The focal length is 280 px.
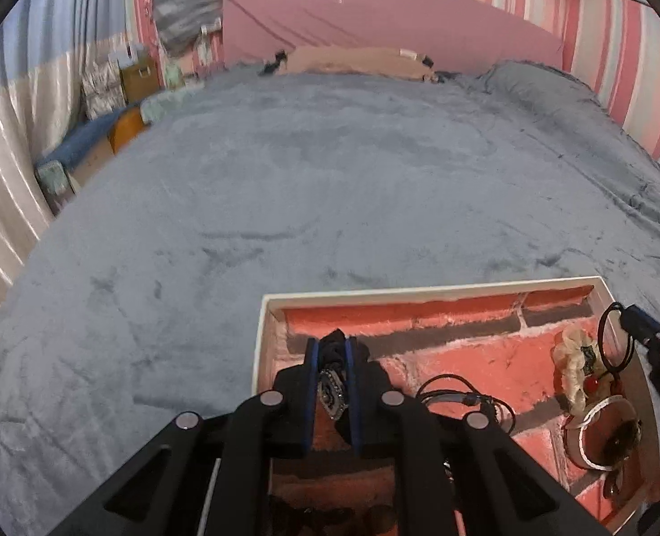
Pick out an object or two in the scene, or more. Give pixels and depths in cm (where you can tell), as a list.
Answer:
- blue mat (87, 135)
- cream scrunchie (576, 374)
- silver charm (330, 389): 11.8 cm
- cream-rimmed tray (419, 294): 18.2 cm

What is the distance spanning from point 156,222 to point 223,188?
95 mm

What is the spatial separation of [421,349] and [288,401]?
134mm

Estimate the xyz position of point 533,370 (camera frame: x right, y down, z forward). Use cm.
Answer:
(16.2, 8.0, 16.4)

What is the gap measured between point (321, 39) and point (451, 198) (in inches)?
51.98

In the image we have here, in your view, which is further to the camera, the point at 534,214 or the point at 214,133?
the point at 214,133

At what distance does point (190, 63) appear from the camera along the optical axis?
1186mm

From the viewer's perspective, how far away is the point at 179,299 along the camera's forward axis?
20.9 cm

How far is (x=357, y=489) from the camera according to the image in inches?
4.78

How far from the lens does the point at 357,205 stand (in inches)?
11.63

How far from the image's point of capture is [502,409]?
0.486 ft

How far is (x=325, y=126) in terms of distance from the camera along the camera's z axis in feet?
1.489

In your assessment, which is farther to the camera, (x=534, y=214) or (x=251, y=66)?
(x=251, y=66)

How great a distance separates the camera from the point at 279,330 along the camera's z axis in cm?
19.2

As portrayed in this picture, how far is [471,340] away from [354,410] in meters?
0.152

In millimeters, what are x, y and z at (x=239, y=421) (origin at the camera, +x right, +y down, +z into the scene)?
(-24, 41, 63)

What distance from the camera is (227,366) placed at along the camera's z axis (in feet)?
0.567

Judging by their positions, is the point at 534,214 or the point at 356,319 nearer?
the point at 356,319
